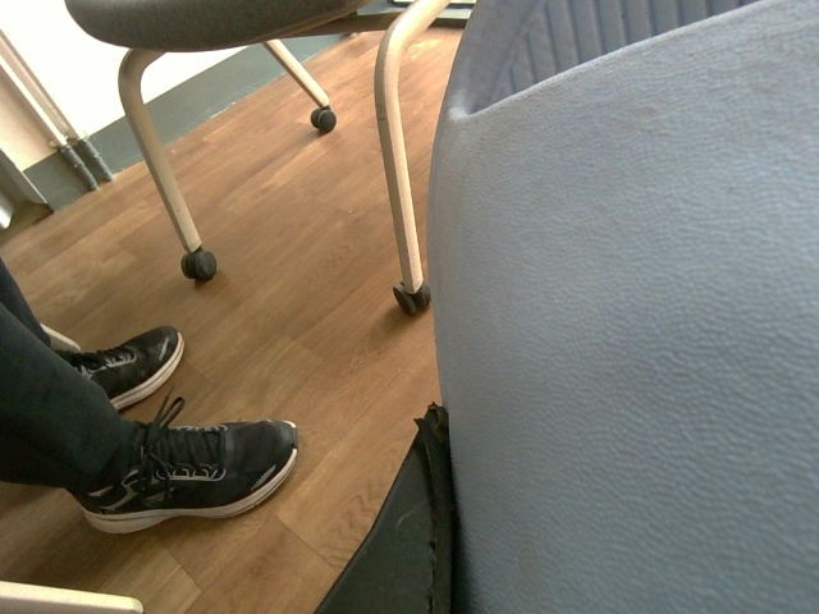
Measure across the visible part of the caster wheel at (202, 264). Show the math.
Physical size ≈ 5.9 cm
Opposite edges: (181, 264), (216, 264)
Size in pixels = 216 − 181 = 35 px
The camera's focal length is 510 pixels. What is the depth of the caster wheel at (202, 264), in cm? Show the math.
Depth = focal length × physical size ÷ size in pixels = 510 × 5.9 ÷ 35 = 86.0 cm
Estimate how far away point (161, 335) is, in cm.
78.9
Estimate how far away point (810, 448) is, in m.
0.066
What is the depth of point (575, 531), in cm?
6.5
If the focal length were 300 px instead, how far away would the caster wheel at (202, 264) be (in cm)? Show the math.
Depth = focal length × physical size ÷ size in pixels = 300 × 5.9 ÷ 35 = 50.6 cm
